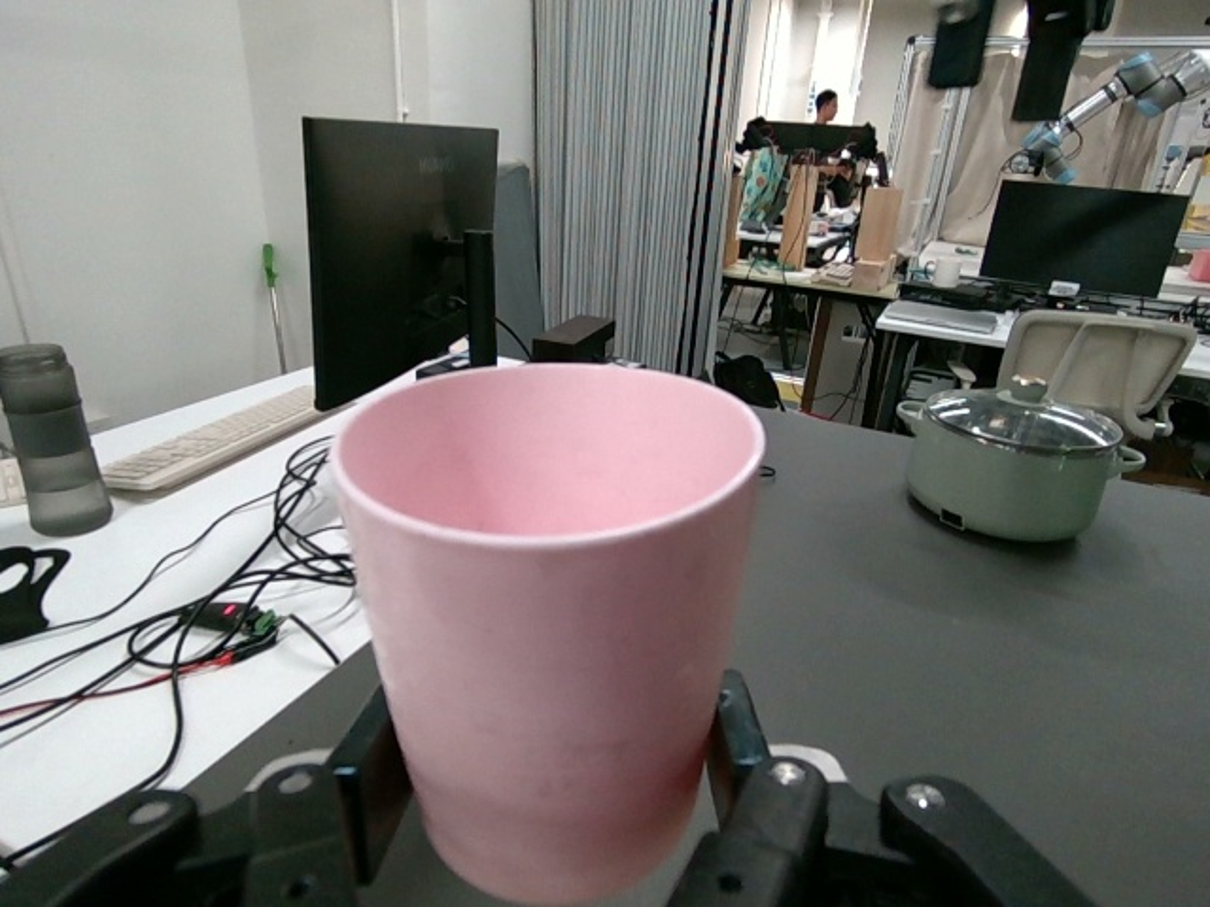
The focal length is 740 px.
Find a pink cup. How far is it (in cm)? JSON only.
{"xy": [549, 518], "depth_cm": 15.1}
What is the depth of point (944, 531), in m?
0.956
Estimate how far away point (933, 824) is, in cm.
10.0
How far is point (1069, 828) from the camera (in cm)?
54.0
